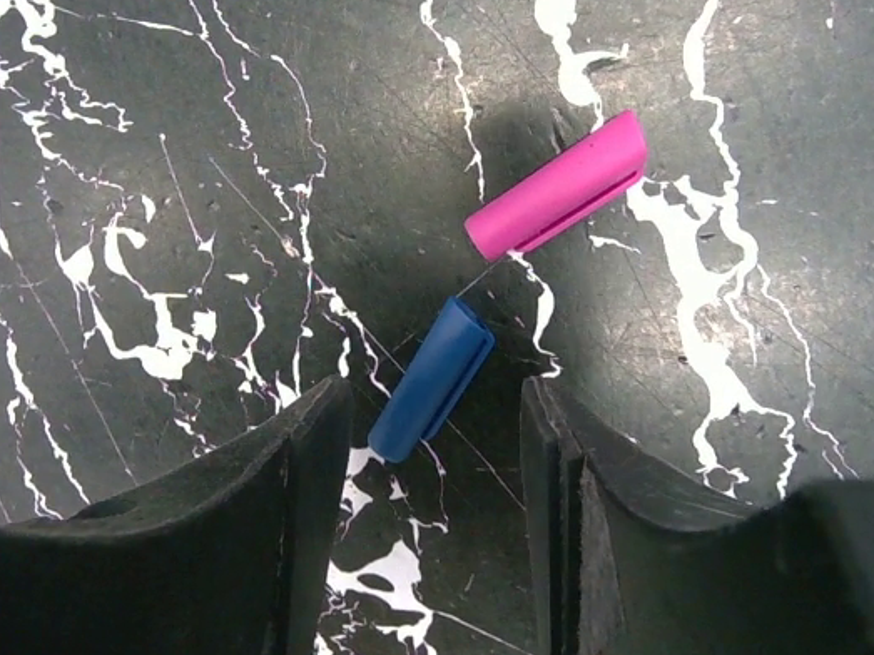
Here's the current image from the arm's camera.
Q: Drawing a vertical divider line midway between the blue cap at <457, 346> and the magenta cap at <605, 162>, which side of it is the blue cap at <457, 346> on, right or left?
A: left
Q: If the wrist camera were rolled a half turn about its viewing axis before the shot, which side of the magenta cap at <605, 162> would the blue cap at <457, 346> appear on, right or left?
A: right
